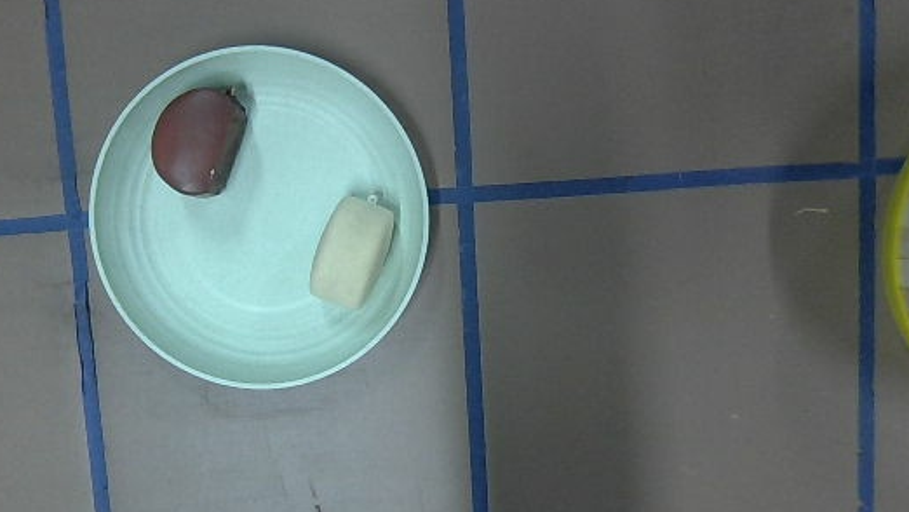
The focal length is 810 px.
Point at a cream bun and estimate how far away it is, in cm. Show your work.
Position in the image: (354, 249)
Edge pixels: (334, 303), (374, 192)
Apparent size = sqrt((374 - 334)^2 + (303 - 192)^2) = 118 px
Real size ≈ 7.2 cm
Distance = focal length * real size / apparent size = 810 * 7.2 / 118 = 49.4 cm
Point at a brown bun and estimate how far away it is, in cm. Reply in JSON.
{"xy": [199, 141], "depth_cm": 45.3}
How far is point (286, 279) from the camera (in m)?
0.497
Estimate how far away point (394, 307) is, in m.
0.478
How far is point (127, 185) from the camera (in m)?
0.486
